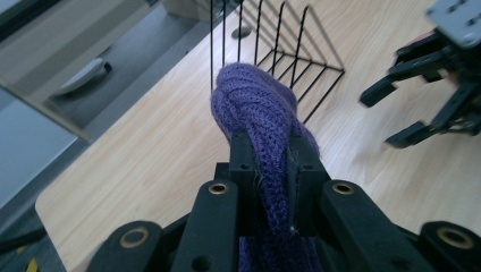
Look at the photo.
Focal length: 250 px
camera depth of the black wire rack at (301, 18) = 0.546 m
